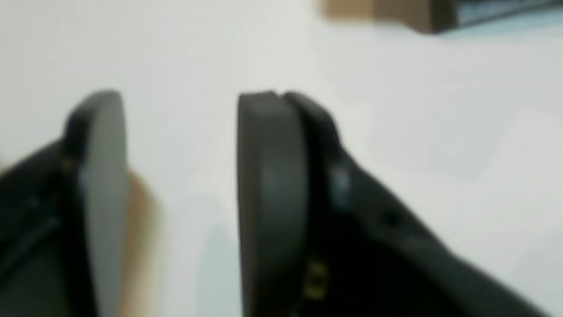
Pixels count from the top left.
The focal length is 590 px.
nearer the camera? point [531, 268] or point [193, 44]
Point [531, 268].
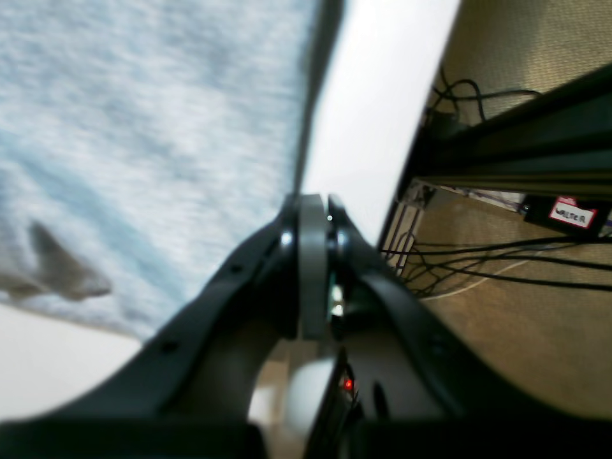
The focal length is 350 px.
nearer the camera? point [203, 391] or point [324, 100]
Point [203, 391].
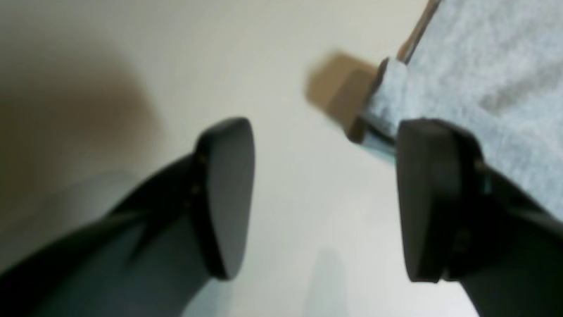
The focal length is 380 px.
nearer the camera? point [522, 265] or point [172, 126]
Point [522, 265].
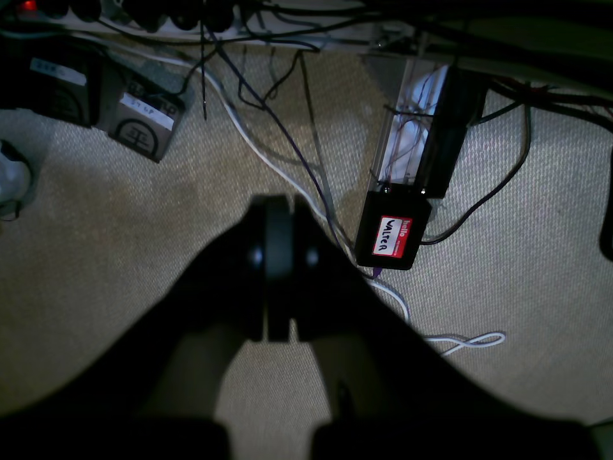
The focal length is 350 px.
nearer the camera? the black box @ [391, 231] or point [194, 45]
Point [194, 45].
